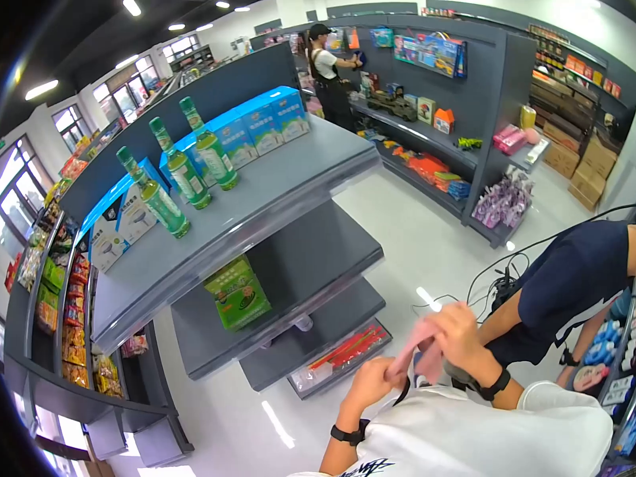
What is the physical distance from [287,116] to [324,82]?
230.2cm

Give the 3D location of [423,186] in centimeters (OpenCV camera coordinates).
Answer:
(107.6, -55.1, 232.4)

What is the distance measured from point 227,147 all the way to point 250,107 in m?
0.09

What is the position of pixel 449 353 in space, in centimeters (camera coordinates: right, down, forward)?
(23.1, 21.0, 35.7)

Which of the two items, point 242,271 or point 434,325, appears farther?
point 242,271

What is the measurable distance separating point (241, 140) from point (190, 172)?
0.394 feet

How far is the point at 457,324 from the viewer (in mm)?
349

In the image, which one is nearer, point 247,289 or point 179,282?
point 179,282

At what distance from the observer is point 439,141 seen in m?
1.83

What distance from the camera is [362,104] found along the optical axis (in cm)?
252.1

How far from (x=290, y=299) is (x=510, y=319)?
0.59 m

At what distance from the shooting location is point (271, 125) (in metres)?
0.44

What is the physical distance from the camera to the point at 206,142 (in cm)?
36.4

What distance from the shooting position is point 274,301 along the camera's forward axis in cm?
63.8

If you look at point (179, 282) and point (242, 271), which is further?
point (242, 271)

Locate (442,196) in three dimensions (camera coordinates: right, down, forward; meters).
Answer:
(1.169, -0.406, 2.081)

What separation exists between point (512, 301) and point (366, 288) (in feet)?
2.02

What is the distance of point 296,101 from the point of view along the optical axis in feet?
1.42

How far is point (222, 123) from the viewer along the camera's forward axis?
1.348ft

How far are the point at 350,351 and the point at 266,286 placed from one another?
37.50 inches

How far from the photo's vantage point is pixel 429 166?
2167 millimetres
